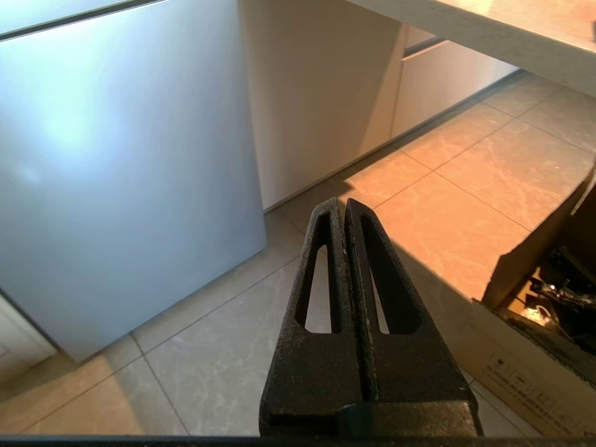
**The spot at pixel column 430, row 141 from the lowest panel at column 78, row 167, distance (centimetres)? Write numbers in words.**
One hundred thirty-four centimetres.

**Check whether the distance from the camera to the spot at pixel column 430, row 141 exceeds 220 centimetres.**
Nope.

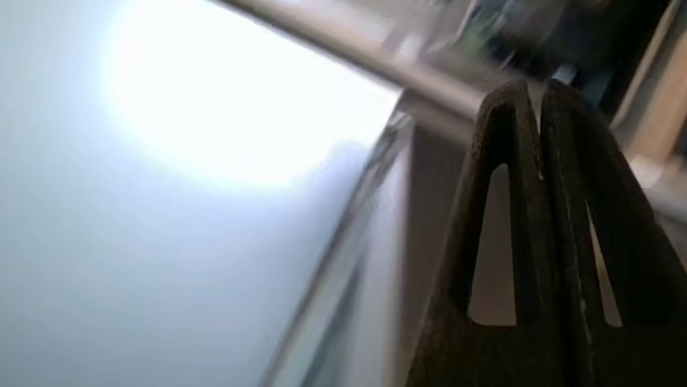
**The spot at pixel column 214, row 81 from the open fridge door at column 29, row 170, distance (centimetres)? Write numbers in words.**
Twenty centimetres.

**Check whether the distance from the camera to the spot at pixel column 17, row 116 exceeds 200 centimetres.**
Nope.

